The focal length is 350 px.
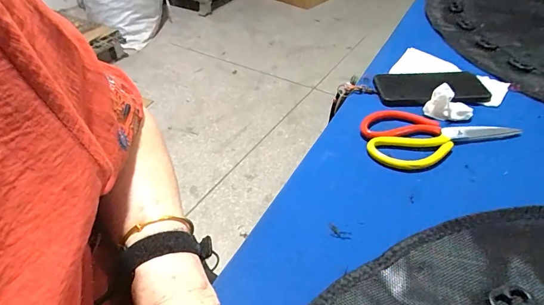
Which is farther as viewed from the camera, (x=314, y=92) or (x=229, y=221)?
(x=314, y=92)

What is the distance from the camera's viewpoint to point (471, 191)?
1.327 feet

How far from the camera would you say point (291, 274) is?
32.7cm

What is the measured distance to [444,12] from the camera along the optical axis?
803 mm

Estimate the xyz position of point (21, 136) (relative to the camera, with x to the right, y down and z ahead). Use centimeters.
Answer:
(-13.0, -0.9, 18.2)

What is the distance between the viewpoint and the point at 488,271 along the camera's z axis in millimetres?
323

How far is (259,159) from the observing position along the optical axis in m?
1.553

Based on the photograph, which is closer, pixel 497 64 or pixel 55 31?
pixel 55 31

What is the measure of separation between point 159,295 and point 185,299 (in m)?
0.020

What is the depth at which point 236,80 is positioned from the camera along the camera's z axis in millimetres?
2071

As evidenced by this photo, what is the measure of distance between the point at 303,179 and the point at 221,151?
4.065 ft

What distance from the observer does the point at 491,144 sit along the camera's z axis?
1.522 feet

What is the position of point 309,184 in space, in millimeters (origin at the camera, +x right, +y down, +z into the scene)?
(44, 39, 415)

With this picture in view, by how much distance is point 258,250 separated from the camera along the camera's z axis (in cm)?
34.9

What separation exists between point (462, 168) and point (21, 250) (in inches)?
17.49

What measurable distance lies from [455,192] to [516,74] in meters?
0.344

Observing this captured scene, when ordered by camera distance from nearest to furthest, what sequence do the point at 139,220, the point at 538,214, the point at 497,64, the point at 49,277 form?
1. the point at 49,277
2. the point at 139,220
3. the point at 538,214
4. the point at 497,64

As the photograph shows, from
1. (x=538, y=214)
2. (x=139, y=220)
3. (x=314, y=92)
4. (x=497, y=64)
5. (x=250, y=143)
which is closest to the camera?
(x=139, y=220)

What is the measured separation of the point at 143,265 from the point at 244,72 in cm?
189.7

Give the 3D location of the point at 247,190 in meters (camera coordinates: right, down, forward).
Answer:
(-0.099, 0.154, 1.392)

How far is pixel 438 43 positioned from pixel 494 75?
6.18 inches

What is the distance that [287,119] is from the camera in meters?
1.781

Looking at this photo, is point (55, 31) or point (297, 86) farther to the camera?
point (297, 86)
